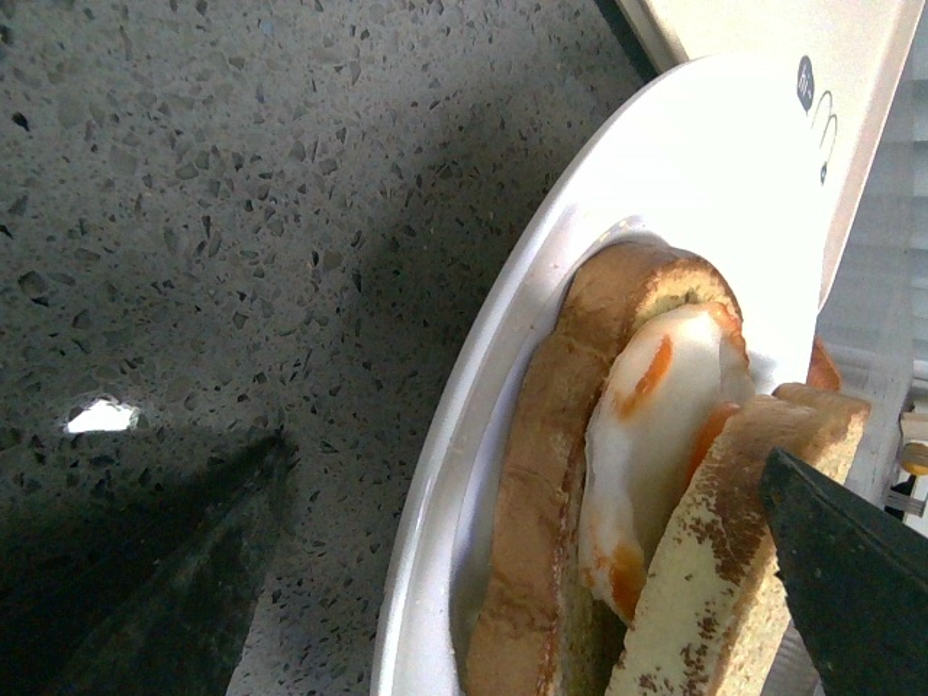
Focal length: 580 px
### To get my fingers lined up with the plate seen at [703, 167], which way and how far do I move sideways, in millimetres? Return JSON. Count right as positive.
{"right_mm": 47}

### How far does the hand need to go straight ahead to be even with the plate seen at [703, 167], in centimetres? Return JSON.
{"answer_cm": 6.3}

